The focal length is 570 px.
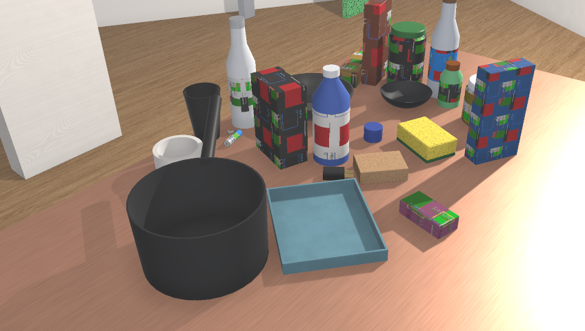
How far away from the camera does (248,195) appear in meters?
0.91

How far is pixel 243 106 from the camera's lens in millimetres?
1188

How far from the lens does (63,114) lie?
2.48 meters

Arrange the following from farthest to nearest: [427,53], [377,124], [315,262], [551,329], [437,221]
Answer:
1. [427,53]
2. [377,124]
3. [437,221]
4. [315,262]
5. [551,329]

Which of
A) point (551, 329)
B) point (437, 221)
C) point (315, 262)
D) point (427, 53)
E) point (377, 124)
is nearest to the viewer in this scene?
point (551, 329)

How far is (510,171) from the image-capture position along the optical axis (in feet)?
3.44

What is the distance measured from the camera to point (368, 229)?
0.92m

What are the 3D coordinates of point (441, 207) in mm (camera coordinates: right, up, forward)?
(239, -68, 919)

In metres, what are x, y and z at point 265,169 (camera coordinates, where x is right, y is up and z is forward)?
(-0.052, -0.008, 1.080)

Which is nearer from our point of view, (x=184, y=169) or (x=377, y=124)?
(x=184, y=169)

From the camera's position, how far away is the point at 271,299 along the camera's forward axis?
80.1 cm

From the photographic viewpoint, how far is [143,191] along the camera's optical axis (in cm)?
86.6

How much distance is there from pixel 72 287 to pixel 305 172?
450 mm

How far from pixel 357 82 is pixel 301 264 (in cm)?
65.0

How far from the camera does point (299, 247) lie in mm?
887

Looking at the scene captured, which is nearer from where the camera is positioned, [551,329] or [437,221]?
[551,329]

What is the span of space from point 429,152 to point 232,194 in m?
0.39

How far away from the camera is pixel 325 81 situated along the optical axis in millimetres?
1015

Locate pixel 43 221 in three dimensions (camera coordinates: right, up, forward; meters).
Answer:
(-0.422, -0.094, 0.970)

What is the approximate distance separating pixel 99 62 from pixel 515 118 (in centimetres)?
198.2

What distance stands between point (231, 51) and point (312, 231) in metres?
0.43

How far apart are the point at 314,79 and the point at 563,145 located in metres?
0.54
